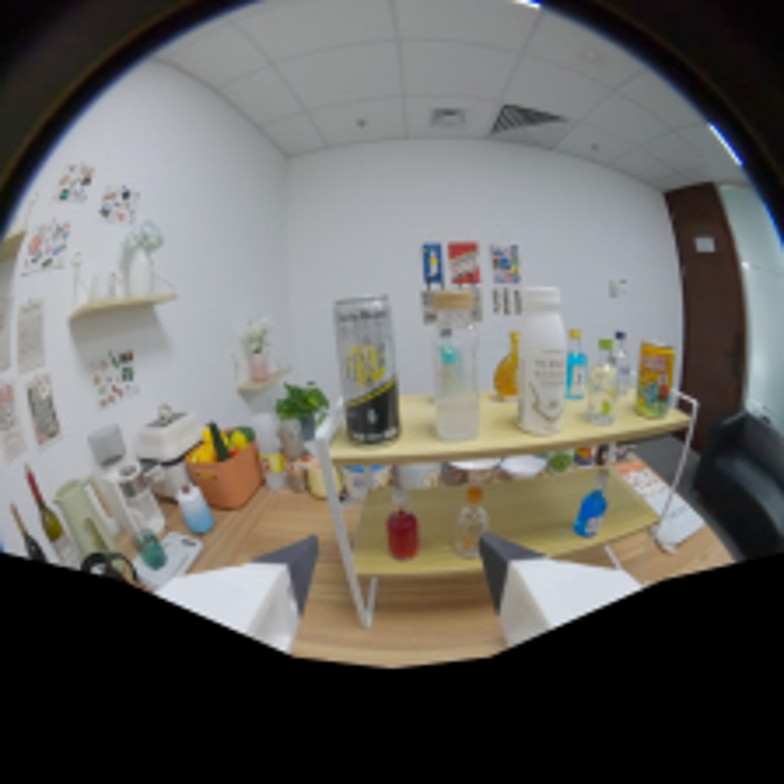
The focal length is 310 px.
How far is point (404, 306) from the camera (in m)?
2.03
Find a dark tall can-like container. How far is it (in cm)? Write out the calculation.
Pixel: (369, 369)
Edge pixels: (360, 297), (375, 443)
Size in the image = √((375 − 360)² + (443 − 297)²) = 147 px
True size ≈ 13.8 cm
Depth = focal length × true size ÷ size in the image = 310 × 13.8 ÷ 147 = 29.1 cm
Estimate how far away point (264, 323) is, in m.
1.36
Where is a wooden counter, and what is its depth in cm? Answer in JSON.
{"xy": [421, 614], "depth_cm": 40.4}
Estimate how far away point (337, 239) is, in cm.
192.5
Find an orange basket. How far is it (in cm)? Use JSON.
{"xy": [229, 477], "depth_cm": 66.9}
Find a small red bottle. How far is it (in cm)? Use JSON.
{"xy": [404, 530], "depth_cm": 33.7}
